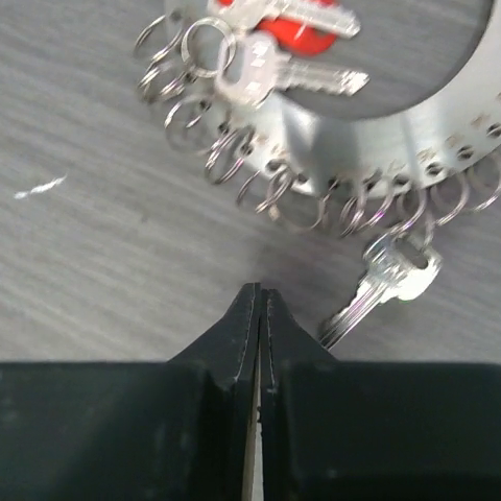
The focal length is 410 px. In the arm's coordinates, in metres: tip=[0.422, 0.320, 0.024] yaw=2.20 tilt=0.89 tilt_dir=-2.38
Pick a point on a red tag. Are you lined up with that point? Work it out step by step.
Red tag: pixel (286, 25)
Where the gripper would land if lowered vertically: (260, 298)
Gap right in the image ≈ 0.010 m
Gap up in the image ≈ 0.098 m
Image right, in the arm's axes = (cos(yaw), sin(yaw)) = (cos(2.20), sin(2.20)) = (-0.589, 0.808)
Image up, in the arm's axes = (-sin(yaw), cos(yaw)) = (-0.808, -0.589)
Move = gap right * image right + gap up * image up = 0.010 * (-0.589, 0.808) + 0.098 * (-0.808, -0.589) = (-0.085, -0.050) m
New position = tip + move = (0.422, 0.320) + (-0.085, -0.050) = (0.337, 0.270) m
Length of the move = sqrt((-0.085)^2 + (-0.050)^2) = 0.099 m
Lined up (within 0.02 m)? 0.099 >= 0.02, so no
